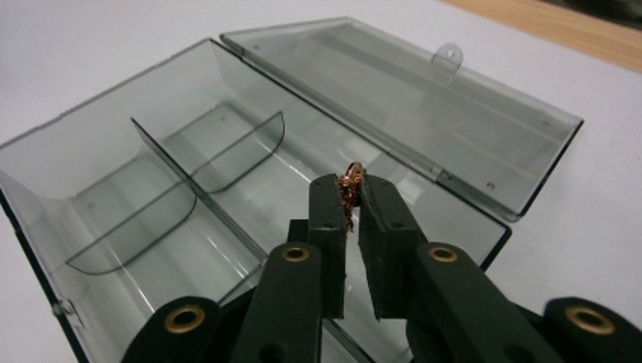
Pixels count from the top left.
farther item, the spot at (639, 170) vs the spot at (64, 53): The spot at (64, 53).
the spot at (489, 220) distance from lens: 11.5 centimetres.
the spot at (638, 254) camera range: 14.6 centimetres.
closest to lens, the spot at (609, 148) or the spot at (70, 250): The spot at (70, 250).
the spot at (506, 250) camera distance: 15.1 centimetres.
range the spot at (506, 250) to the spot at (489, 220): 4.8 centimetres.
